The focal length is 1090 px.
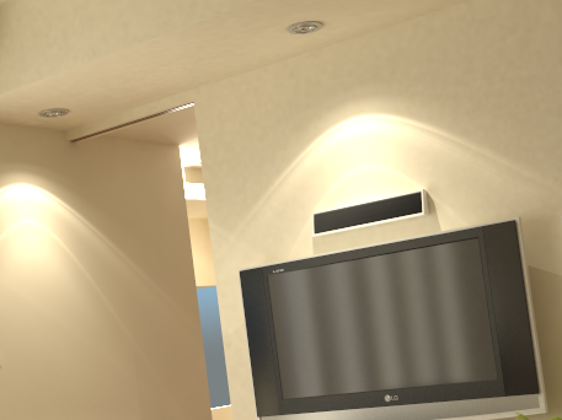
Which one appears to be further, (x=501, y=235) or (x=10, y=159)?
(x=10, y=159)

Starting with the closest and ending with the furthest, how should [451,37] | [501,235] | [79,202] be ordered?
[501,235] < [451,37] < [79,202]

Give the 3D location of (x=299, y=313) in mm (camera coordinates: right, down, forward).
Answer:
(81, 459, 4793)

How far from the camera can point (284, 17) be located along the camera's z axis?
4.41m

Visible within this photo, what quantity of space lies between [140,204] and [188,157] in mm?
887

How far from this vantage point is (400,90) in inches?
184

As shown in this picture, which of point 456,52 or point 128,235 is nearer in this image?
point 456,52

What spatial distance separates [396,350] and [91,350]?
1909 mm

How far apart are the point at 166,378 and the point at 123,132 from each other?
141 centimetres

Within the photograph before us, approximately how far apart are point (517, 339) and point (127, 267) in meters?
2.56

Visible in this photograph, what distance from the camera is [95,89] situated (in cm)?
509

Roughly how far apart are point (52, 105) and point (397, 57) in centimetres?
170

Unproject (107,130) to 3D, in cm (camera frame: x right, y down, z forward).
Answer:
(-91, -41, 574)

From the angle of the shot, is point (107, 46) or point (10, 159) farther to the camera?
point (10, 159)

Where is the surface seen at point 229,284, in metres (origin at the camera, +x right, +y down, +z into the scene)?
(-0.25, 0.35, 5.17)

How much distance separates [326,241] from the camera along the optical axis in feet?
15.9

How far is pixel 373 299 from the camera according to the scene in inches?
180

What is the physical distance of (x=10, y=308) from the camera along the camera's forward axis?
5.31 metres

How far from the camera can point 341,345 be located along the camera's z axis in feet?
15.3

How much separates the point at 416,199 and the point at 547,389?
3.09ft

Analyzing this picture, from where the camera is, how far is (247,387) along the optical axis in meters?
5.08

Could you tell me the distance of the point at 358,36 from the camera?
4.81 m

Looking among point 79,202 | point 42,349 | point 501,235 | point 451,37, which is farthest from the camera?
point 79,202
